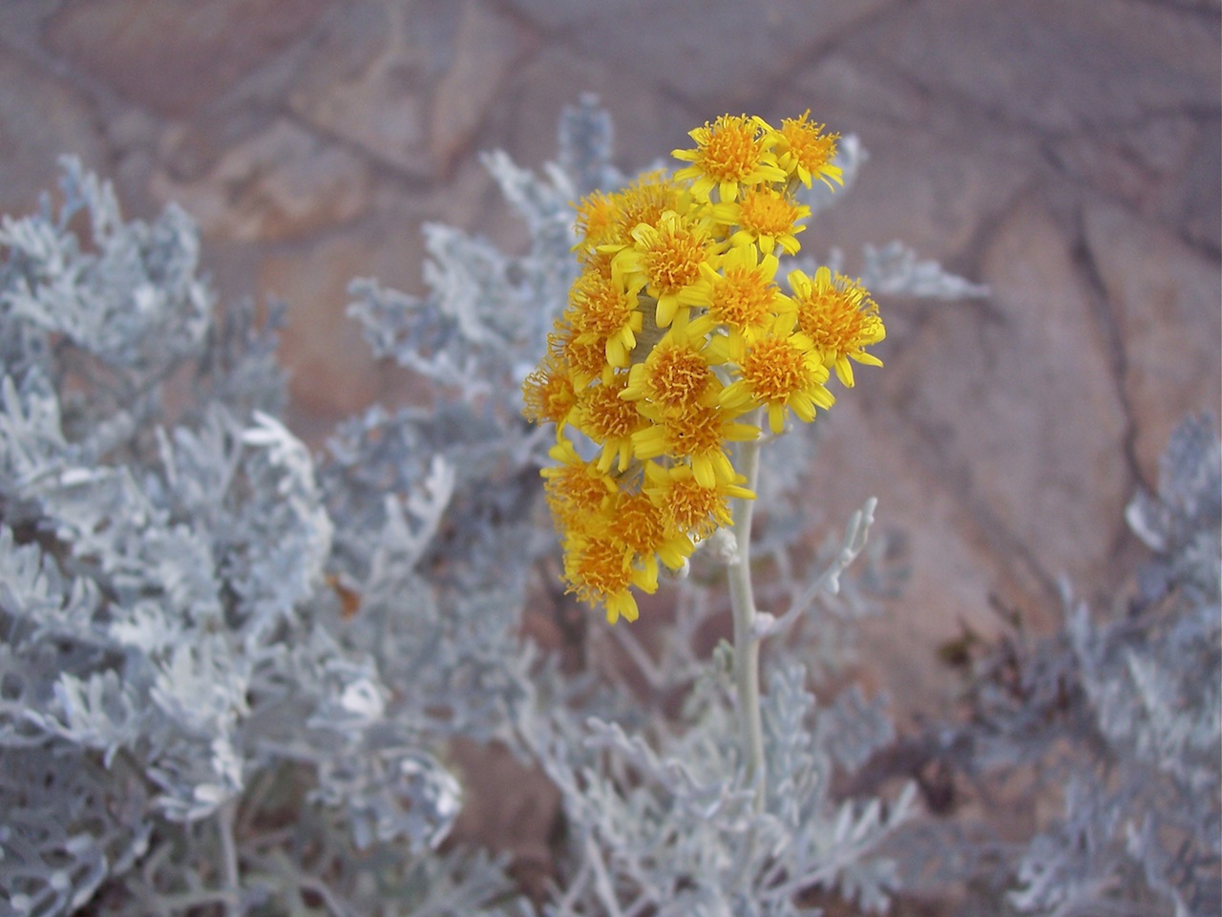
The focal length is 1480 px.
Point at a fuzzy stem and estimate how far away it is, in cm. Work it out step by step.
Location: (747, 628)
Edge pixels: (743, 444), (758, 807)
Apparent span = √((758 − 743)² + (807 − 444)²) = 363 px
Actual span ≈ 4.8 cm
Depth = focal length × actual span ÷ apparent span = 1480 × 4.8 ÷ 363 = 19.6 cm
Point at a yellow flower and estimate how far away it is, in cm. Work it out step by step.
Location: (837, 319)
Edge pixels: (799, 270), (865, 365)
Apparent span = √((865 − 799)² + (365 − 270)²) = 116 px
Actual span ≈ 1.4 cm
Depth = focal length × actual span ÷ apparent span = 1480 × 1.4 ÷ 116 = 17.9 cm
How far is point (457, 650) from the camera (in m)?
0.266
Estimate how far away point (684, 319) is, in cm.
17.5
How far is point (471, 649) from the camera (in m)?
0.265
